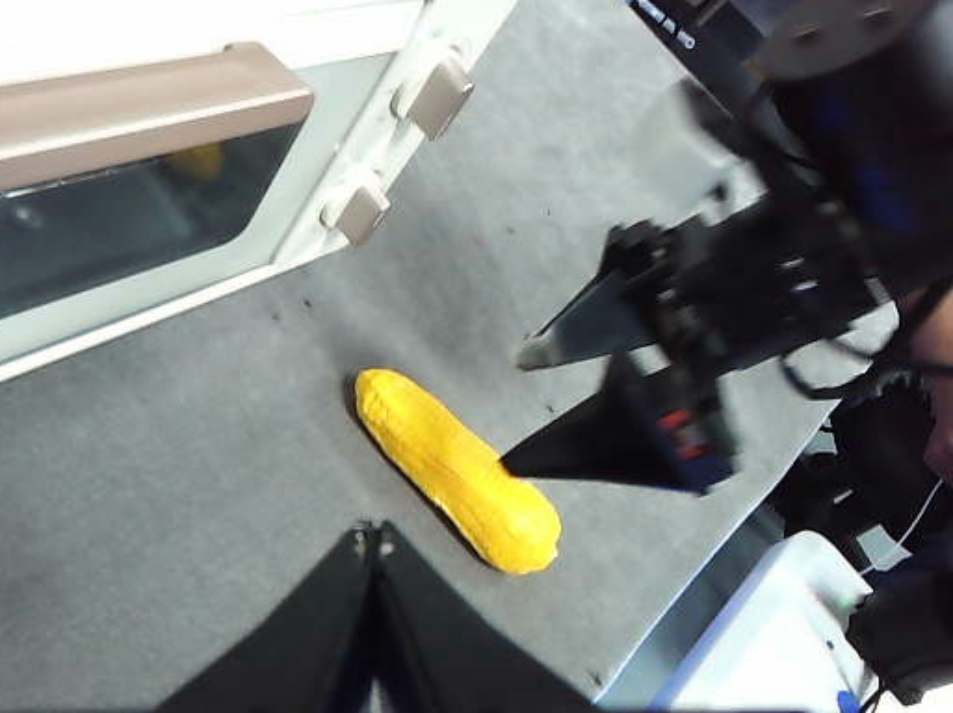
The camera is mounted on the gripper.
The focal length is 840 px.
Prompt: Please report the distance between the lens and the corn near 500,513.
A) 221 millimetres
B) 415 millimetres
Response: B)

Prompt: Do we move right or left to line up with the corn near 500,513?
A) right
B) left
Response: A)

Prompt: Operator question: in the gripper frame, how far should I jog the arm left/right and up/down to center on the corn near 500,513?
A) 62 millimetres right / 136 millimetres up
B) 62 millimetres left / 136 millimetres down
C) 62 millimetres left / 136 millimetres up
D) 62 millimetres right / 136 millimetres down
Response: D)

